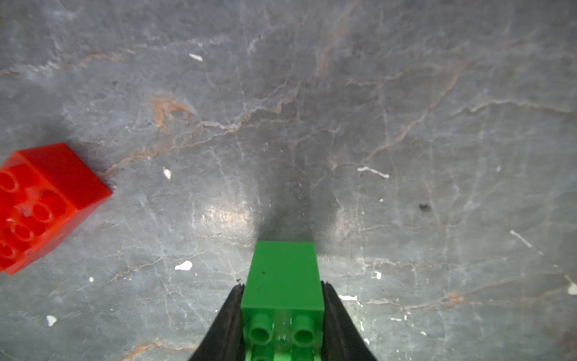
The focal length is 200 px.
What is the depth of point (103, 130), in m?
0.10
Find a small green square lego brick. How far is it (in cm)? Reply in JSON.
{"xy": [283, 302], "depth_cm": 7.6}
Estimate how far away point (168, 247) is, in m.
0.12
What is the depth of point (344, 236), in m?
0.11
